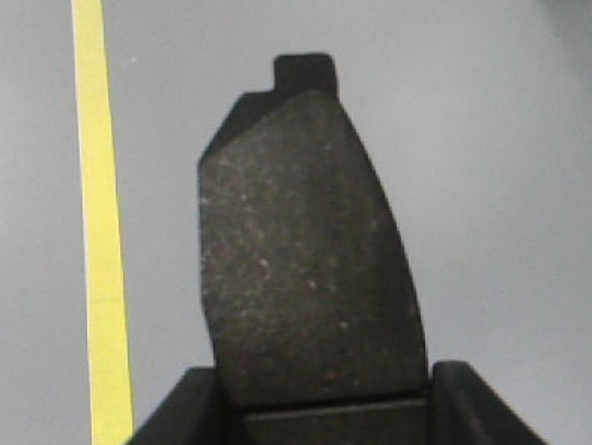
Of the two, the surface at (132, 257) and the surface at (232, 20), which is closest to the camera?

the surface at (132, 257)

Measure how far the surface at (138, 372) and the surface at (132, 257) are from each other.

18.7 cm

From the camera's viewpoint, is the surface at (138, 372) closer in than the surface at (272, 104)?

no

